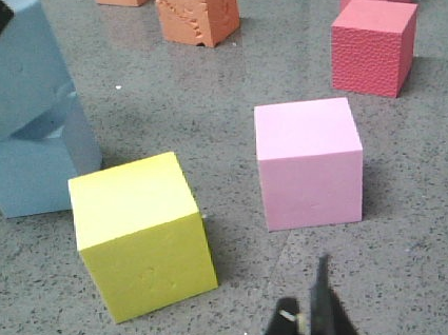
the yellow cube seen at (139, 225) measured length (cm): 8.3
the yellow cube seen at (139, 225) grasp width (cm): 5.9
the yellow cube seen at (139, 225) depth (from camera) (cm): 26.1
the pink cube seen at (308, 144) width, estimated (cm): 6.1
